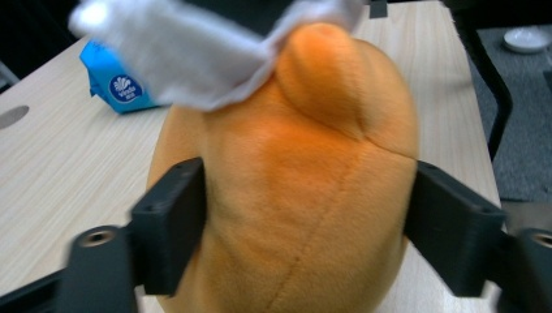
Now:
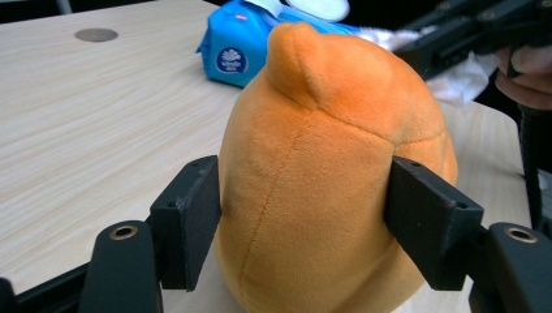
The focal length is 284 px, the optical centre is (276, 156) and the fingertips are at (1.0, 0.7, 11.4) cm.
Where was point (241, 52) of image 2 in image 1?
[128, 76]
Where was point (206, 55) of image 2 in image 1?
[102, 94]
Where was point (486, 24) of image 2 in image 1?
out of view
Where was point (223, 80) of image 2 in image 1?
[132, 109]
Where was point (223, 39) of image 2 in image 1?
[105, 72]
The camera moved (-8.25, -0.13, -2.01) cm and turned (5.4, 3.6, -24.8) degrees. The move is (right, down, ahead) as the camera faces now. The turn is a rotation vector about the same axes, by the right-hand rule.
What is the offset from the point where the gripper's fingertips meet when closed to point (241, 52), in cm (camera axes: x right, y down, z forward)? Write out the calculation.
In image 1: (128, 76)
Lens distortion: small
Corrected for the turn = (128, 76) rotated by (-5.4, -3.6, 24.8) degrees = (152, 44)
Disparity in x = 152 - 241 = -89 px
Pixels from centre = 152 - 276 = -124 px
Depth = (focal length · move right - pixels from centre · move ahead) / disparity = (284 · (-8.25) - (-124) · (-2.01)) / (-89) = (-2343 - 249.24) / (-89) = -2592.24 / (-89) = 29.1 cm
Right of the camera = (x - centre x) · depth / focal length = (241 - 276) · 29.1 / 284 = -3.6 cm
Down from the camera = (y - centre y) · depth / focal length = (52 - 156) · 29.1 / 284 = -10.7 cm
From the fingertips = (right, down, depth) - fingertips = (-3.6, -10.7, 29.1) - (1.0, 0.7, 11.4) = (-4.6, -11.4, 17.7) cm
Between the fingers? no
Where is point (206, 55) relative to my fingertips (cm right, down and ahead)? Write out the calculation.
In image 1: (102, 94)
Lens distortion: small
Corrected for the turn = (102, 94) rotated by (-5.4, -3.6, 24.8) degrees = (120, 48)
Disparity in x = 120 - 206 = -86 px
Pixels from centre = 120 - 276 = -156 px
Depth = (focal length · move right - pixels from centre · move ahead) / disparity = (284 · (-8.25) - (-156) · (-2.01)) / (-86) = (-2343 - 313.56) / (-86) = -2656.56 / (-86) = 30.9 cm
Right of the camera = (x - centre x) · depth / focal length = (206 - 276) · 30.9 / 284 = -7.6 cm
Down from the camera = (y - centre y) · depth / focal length = (55 - 156) · 30.9 / 284 = -11.0 cm
From the fingertips = (right, down, depth) - fingertips = (-7.6, -11.0, 30.9) - (1.0, 0.7, 11.4) = (-8.6, -11.7, 19.5) cm
Between the fingers? no
